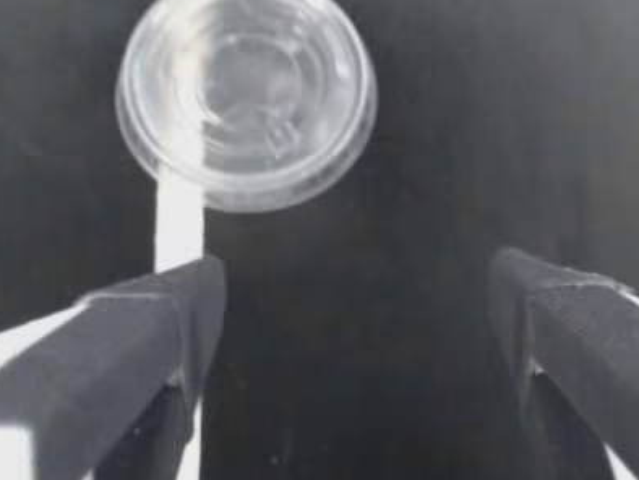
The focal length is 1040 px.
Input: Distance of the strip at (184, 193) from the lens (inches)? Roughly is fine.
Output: 8 in.
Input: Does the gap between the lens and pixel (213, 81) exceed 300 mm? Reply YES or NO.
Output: NO.
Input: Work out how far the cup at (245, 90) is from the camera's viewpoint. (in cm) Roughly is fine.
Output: 21 cm.
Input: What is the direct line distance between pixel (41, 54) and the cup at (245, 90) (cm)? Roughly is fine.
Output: 5 cm.
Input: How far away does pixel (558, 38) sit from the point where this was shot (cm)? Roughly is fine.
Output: 22 cm.
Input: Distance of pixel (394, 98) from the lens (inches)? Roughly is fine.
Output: 9 in.
